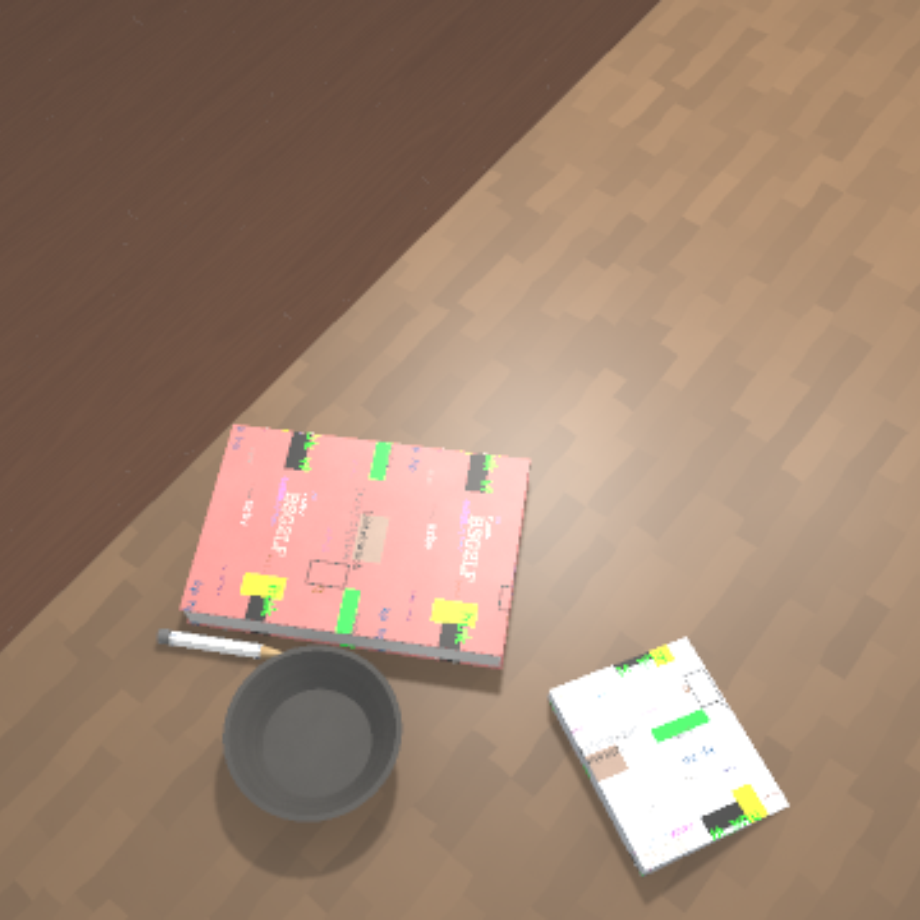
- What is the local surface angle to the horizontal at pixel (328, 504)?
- 0 degrees
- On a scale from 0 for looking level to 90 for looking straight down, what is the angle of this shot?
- 59 degrees
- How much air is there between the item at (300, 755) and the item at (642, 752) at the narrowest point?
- 98mm
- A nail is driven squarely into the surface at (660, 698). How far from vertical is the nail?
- 10 degrees
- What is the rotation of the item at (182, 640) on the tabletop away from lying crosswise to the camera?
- 9 degrees
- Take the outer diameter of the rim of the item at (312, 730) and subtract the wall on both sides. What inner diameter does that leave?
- 107mm
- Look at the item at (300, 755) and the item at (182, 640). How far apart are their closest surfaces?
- 21mm
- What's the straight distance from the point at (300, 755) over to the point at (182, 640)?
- 117mm
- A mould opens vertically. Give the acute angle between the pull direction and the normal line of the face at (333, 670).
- 54 degrees
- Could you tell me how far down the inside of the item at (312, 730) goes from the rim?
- 24mm
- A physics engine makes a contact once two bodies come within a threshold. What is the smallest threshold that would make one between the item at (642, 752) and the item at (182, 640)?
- 176mm
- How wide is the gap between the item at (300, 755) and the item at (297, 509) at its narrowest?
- 14mm
